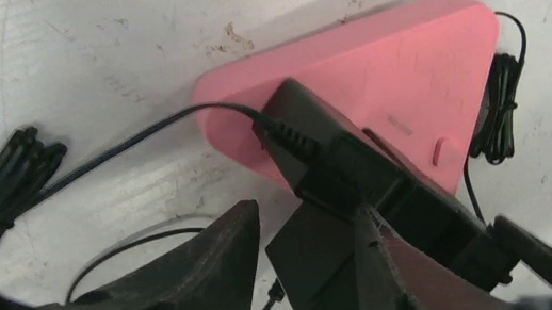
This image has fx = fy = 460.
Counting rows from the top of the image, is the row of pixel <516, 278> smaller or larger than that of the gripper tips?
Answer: The row number is larger for pixel <516, 278>.
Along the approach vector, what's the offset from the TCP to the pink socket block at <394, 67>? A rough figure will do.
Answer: Around 0.07 meters to go.
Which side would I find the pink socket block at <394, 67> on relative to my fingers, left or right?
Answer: Looks like right.
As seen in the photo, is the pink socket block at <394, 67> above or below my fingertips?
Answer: In the photo, the pink socket block at <394, 67> is above the fingertips.
